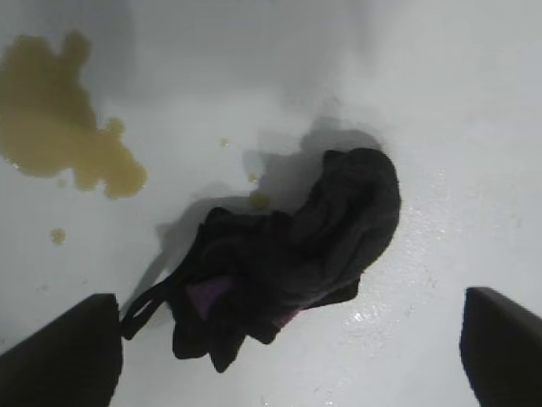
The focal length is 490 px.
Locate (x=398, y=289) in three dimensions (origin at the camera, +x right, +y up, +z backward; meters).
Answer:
(0.061, -0.041, -0.232)

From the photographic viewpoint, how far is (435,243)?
8.88 inches

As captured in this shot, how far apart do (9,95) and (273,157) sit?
11.6 centimetres

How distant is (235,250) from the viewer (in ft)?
0.658

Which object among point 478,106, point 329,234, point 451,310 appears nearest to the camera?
point 329,234

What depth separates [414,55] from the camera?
7.99 inches

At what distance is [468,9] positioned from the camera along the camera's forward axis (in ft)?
0.649

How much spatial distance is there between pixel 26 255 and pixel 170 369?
0.290 ft

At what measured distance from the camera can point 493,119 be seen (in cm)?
20.9

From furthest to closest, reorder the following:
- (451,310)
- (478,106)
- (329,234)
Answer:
(451,310) → (478,106) → (329,234)

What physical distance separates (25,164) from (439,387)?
22.4 cm

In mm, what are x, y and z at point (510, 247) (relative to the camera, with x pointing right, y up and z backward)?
(111, -20, -225)

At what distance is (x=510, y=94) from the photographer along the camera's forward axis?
207 millimetres

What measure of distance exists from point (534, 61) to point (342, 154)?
0.090m

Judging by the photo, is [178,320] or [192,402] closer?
[178,320]

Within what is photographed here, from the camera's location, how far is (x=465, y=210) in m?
0.221

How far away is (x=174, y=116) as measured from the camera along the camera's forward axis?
21.3 centimetres

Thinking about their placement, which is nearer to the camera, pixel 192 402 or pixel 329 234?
pixel 329 234

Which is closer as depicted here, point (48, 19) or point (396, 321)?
point (48, 19)

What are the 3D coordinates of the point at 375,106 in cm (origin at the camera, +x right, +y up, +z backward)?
(4.5, 4.2, -20.9)

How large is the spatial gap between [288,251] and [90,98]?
0.108 m

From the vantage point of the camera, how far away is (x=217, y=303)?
0.646 feet

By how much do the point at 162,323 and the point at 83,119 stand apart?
0.338 ft
